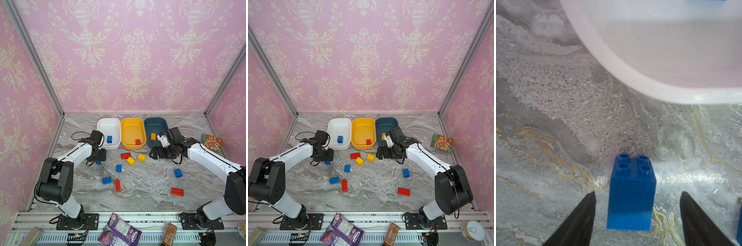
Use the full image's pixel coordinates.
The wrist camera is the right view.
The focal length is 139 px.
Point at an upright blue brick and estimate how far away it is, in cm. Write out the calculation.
Position in the image: (631, 191)
Edges: (609, 191), (654, 194)
Apparent size = √((654 − 609)² + (194 − 191)²) = 45 px
True size ≈ 3.1 cm
Distance from the camera = focal length × true size / apparent size = 139 × 3.1 / 45 = 9.6 cm
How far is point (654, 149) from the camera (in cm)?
12.4
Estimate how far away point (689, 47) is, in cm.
10.8
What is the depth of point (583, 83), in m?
0.112
